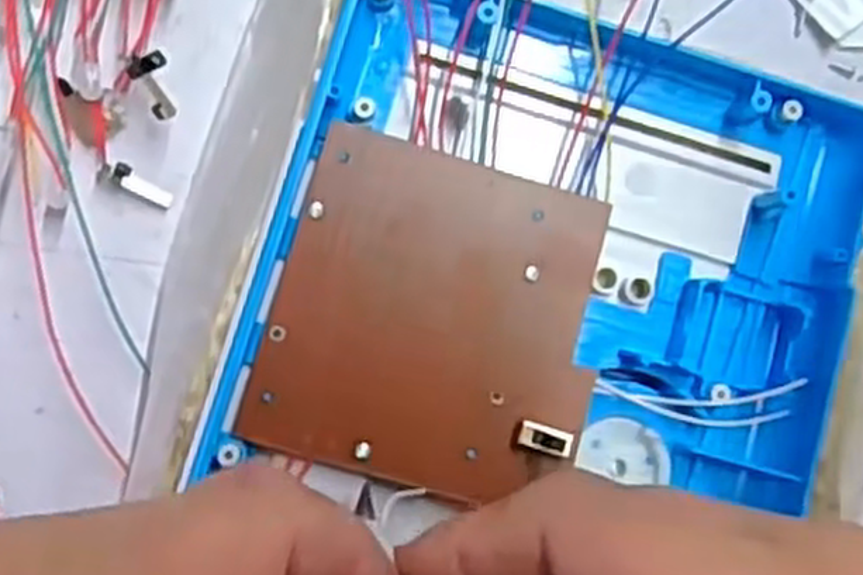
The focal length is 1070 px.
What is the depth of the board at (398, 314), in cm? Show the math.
Opposite edges: (486, 166), (388, 482)
True size ≈ 7.4 cm
Apparent size = √((486 - 388)² + (482 - 166)²) = 331 px
Distance from the camera = focal length · true size / apparent size = 1070 · 7.4 / 331 = 23.9 cm
